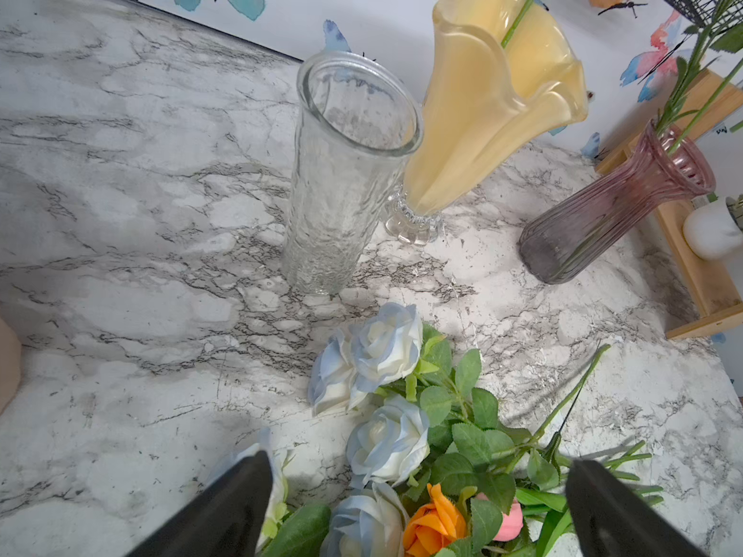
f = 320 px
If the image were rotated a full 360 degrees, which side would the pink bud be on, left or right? right
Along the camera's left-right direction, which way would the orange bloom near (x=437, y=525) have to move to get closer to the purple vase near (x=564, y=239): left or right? right
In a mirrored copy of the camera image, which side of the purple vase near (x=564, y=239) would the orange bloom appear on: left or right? right
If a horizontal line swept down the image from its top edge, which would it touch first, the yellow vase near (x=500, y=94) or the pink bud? the yellow vase
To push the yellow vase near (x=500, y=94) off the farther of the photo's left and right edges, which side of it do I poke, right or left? right
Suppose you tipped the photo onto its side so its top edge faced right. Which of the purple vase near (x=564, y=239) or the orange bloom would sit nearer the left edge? the orange bloom
